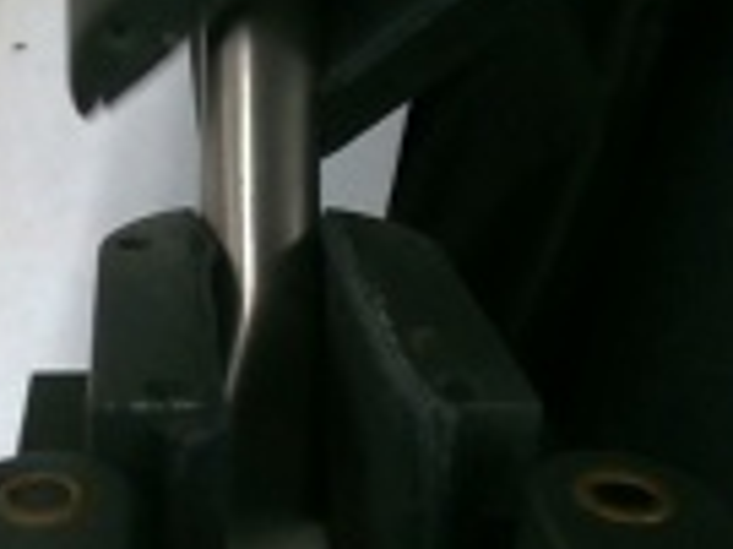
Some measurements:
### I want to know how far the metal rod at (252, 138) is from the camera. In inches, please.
Approximately 3.6 inches.

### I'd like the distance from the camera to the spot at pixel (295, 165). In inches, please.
Approximately 3.6 inches.

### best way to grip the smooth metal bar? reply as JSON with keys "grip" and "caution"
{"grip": "close both jaws evenly on opposite sides of the bar", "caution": "smooth surface may slip, so check the hold before lifting"}

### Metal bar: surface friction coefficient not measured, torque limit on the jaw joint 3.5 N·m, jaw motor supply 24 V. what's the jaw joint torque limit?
The jaw joint torque limit is 3.5 N·m.

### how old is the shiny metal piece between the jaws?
Can't tell its age from a photo.

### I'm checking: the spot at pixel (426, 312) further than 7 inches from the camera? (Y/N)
N.

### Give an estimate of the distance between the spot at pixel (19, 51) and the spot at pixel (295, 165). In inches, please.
Approximately 3.5 inches.

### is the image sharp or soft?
It's soft and blurry, with little fine detail.

